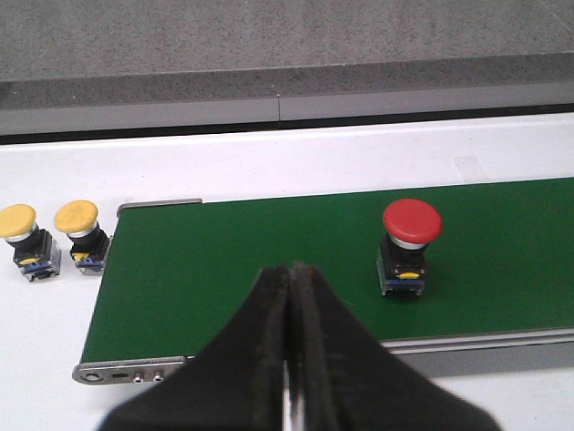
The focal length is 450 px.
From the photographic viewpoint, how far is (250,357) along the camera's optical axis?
0.074 metres

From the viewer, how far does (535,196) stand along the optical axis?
16.14 inches

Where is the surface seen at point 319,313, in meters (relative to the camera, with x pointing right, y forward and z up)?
(0.006, 0.090, -0.020)

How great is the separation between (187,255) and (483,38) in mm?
449

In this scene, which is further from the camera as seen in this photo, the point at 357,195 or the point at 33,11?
the point at 33,11

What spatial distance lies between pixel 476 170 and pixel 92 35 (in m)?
0.522

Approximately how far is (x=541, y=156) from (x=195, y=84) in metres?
0.431

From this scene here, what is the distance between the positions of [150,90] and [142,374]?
1.145 ft

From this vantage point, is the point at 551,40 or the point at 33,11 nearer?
the point at 551,40

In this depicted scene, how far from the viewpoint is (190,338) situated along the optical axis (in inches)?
13.07

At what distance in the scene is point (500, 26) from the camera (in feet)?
1.872

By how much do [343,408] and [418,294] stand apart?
0.301 m

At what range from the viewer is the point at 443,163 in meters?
0.543

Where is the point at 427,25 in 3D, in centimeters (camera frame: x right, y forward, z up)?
(18.5, 58.0, 24.9)

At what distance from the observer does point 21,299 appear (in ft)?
1.439

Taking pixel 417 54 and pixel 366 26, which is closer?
pixel 417 54

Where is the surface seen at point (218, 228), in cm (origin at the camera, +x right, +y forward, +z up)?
(-6.2, 40.1, -1.1)

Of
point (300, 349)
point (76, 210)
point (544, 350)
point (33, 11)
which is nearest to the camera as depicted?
point (300, 349)

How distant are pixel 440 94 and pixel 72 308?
49.0cm

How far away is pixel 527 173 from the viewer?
52.6 centimetres

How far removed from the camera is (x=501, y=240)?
1.243ft

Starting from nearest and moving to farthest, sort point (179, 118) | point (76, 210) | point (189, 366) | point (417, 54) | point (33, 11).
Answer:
point (189, 366)
point (76, 210)
point (417, 54)
point (179, 118)
point (33, 11)

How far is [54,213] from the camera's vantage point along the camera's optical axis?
1.679 feet
